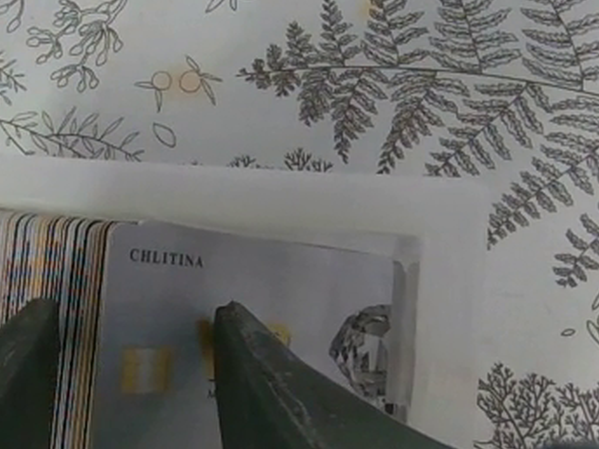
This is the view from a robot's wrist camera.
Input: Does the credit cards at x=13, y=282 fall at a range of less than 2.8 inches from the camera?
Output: No.
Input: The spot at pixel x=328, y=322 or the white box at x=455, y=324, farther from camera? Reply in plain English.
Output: That's the white box at x=455, y=324.
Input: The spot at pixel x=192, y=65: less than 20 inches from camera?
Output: Yes.
